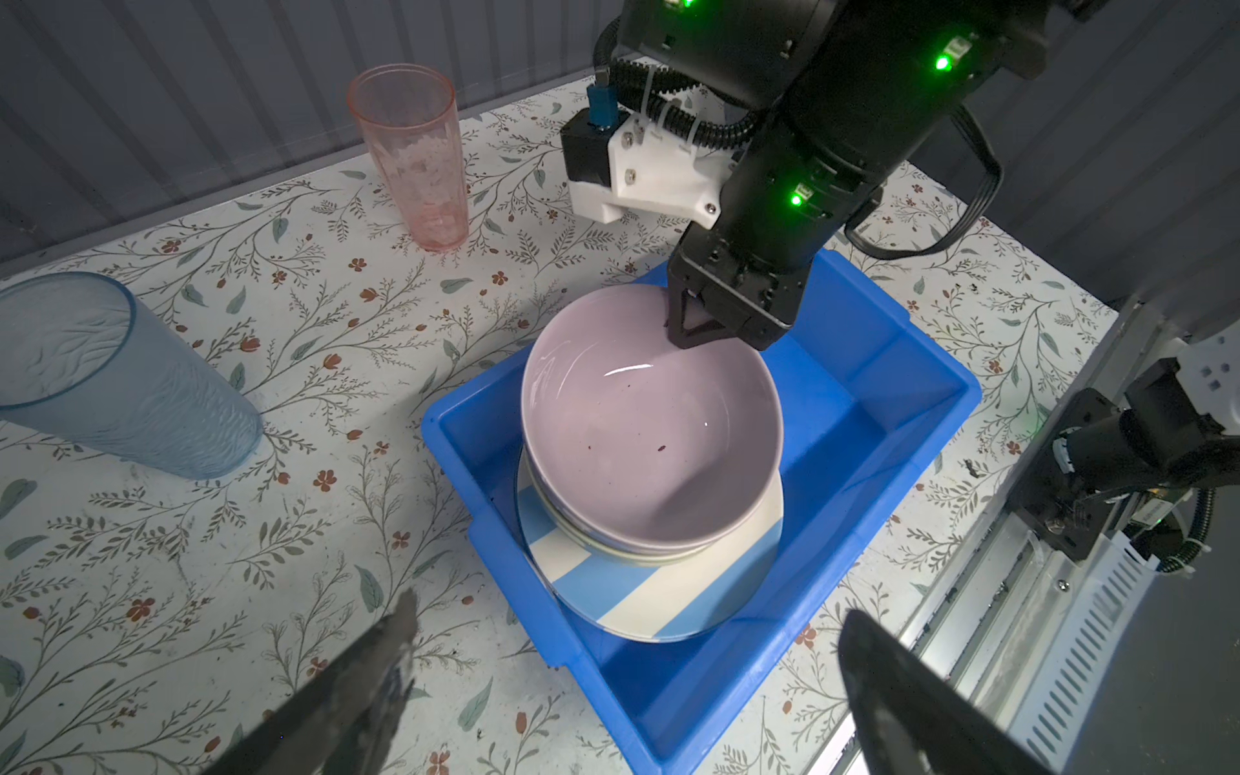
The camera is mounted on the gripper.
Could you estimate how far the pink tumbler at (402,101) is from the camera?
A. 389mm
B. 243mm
A
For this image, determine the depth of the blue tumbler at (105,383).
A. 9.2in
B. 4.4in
A
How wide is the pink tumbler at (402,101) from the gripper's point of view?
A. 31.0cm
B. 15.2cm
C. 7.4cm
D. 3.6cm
C
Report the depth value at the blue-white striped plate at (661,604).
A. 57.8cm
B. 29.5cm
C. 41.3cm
B
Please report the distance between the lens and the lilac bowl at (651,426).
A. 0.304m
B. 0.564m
A
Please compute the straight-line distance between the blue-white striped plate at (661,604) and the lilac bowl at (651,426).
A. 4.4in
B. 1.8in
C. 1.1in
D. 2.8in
A
